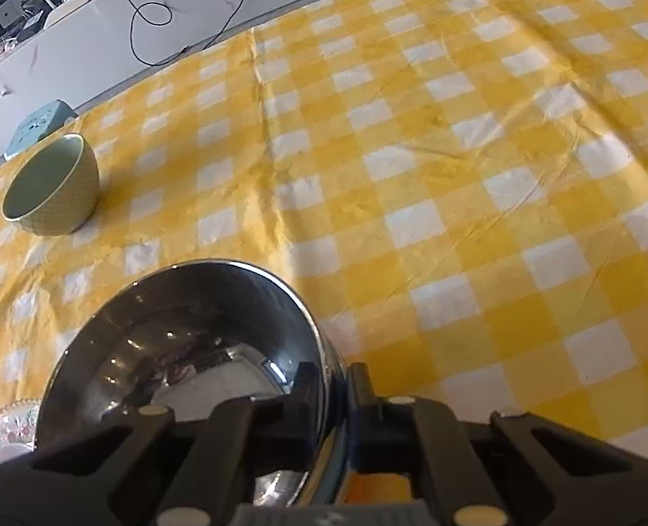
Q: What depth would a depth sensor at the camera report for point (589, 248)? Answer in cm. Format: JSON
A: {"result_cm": 24.3}
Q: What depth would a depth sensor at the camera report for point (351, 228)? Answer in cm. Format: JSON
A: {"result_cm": 30.4}
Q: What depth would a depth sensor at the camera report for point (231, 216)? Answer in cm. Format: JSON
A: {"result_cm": 34.3}
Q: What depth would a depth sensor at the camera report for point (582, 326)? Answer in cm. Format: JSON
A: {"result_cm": 22.2}
